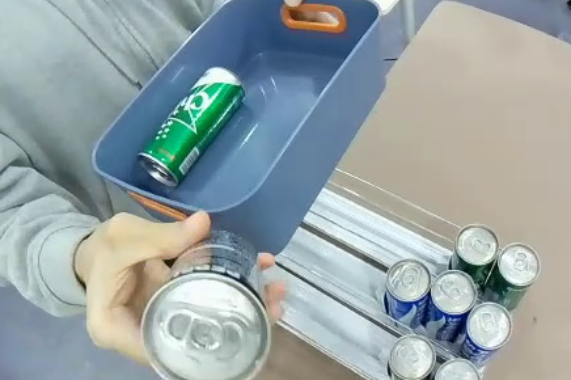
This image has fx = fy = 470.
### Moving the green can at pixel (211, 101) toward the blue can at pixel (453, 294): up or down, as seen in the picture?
down

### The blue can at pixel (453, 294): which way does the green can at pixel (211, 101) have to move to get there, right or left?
right

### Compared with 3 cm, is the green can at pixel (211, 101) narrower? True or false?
false

